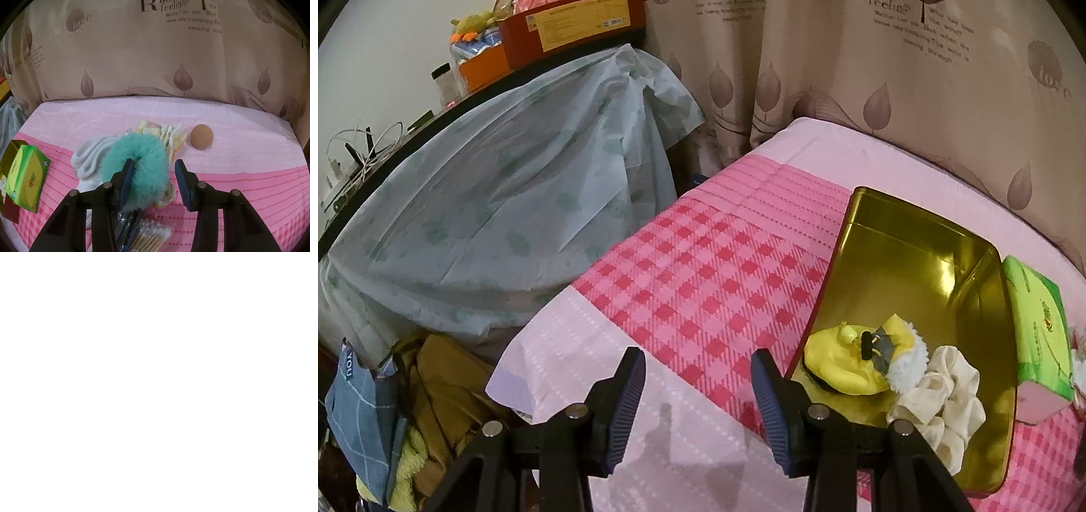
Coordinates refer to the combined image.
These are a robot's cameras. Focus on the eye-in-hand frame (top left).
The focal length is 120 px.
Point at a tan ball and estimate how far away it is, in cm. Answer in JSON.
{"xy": [202, 139], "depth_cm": 19.2}
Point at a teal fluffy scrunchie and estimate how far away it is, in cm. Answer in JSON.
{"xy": [139, 164], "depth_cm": 10.7}
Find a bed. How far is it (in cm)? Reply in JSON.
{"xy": [242, 155], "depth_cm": 18.9}
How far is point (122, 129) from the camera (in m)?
0.253
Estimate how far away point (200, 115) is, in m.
0.269
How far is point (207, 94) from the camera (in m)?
0.286
